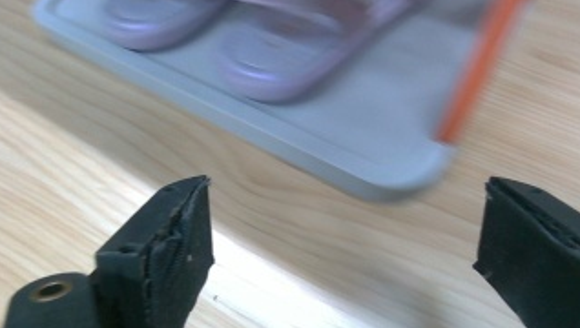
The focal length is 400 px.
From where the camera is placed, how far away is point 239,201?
0.158 meters

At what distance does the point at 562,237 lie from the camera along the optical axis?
2.74 inches

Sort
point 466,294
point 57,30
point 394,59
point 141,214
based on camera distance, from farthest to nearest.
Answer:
point 57,30, point 394,59, point 466,294, point 141,214

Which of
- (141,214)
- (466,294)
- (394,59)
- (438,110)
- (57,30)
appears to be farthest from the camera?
(57,30)

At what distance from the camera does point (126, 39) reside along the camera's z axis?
0.191 m

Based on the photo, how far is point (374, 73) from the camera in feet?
0.585

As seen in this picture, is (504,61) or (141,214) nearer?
(141,214)

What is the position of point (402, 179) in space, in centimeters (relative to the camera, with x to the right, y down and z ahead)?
(4.1, 0.6, 14.3)

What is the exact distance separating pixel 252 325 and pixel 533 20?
0.669ft

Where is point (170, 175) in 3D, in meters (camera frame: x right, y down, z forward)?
(-0.050, 0.005, 0.168)

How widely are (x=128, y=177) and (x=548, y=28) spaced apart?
21.7 cm

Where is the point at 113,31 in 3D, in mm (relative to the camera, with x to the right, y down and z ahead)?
(-83, -62, 193)

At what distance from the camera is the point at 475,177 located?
0.501 ft

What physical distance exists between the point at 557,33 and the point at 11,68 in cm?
28.7

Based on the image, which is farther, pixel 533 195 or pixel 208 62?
pixel 208 62

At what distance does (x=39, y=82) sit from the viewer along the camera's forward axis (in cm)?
21.1

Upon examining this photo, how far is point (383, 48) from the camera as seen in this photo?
0.188 metres

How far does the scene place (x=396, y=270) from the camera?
13.5 cm

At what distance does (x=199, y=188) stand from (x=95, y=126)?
0.124 m

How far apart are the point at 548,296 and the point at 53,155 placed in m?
0.191

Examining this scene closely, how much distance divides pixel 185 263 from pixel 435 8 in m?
0.183

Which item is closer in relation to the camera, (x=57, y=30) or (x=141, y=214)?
(x=141, y=214)

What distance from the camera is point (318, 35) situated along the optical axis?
188 millimetres
